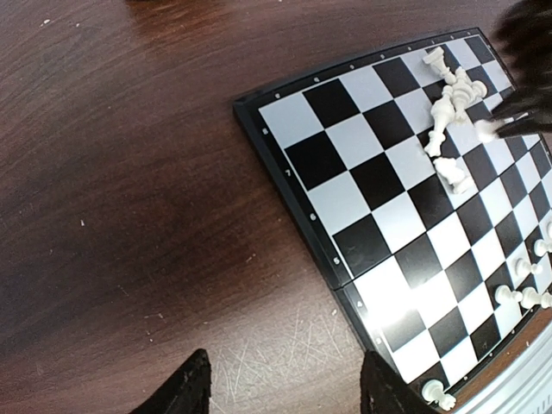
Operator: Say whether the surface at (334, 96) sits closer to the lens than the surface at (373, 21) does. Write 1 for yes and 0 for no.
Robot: 1
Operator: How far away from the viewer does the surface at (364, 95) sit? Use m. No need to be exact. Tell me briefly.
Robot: Close to 0.19 m.
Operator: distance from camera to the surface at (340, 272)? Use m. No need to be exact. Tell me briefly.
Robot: Somewhere near 0.18 m.
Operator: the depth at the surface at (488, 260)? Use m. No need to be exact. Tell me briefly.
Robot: Looks like 0.19 m.
